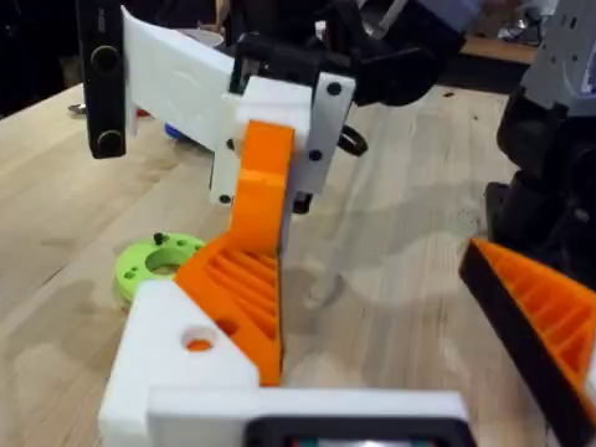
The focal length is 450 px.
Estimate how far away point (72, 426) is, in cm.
29.7
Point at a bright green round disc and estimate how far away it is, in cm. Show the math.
Location: (150, 260)
Edges: (116, 283), (192, 236)
Size in the image = √((192 − 116)² + (283 − 236)²) = 89 px
Actual size ≈ 8.4 cm
Distance = focal length × actual size / size in the image = 450 × 8.4 / 89 = 42.5 cm
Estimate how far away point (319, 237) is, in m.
0.47
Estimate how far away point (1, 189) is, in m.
0.53
